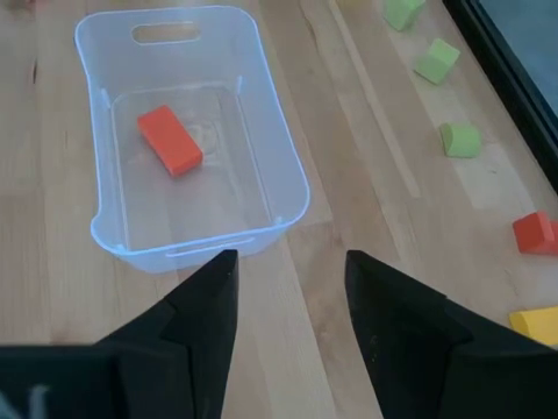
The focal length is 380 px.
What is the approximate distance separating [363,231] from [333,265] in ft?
0.148

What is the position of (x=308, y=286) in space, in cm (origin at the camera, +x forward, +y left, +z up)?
(31.3, -2.4, -6.3)

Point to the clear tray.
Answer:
(281, 175)

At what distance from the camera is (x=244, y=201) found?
0.331 meters

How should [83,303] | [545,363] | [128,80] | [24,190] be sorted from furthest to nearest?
[128,80] → [24,190] → [83,303] → [545,363]

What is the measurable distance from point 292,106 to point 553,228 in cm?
26.9

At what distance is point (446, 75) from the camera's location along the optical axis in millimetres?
444

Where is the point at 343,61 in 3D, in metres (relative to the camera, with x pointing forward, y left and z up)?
(0.422, -0.070, 0.164)

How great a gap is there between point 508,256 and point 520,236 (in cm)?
2.4

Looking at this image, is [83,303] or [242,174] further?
[242,174]

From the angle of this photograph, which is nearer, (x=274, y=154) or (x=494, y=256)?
(x=274, y=154)

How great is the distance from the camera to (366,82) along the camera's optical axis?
0.417 m

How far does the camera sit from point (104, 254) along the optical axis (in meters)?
0.289

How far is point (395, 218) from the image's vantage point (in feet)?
1.166

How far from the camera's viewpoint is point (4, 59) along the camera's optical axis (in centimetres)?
33.9

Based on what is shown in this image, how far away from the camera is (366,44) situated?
0.440 meters

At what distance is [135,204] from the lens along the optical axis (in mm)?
311

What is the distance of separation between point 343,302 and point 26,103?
1.082ft
